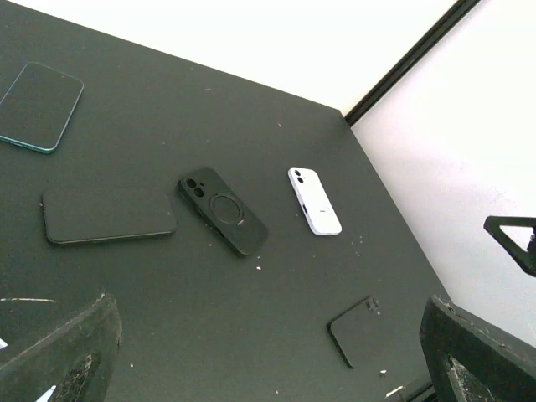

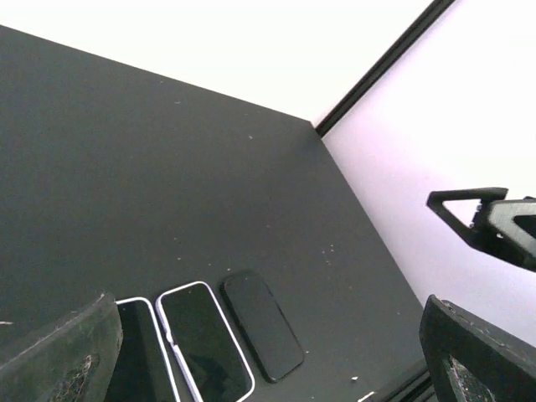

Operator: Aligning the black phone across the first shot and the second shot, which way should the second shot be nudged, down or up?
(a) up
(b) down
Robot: a
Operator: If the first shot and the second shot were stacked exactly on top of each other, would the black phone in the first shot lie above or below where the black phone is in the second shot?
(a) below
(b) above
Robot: b
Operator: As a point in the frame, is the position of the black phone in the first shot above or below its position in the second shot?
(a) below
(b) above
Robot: b
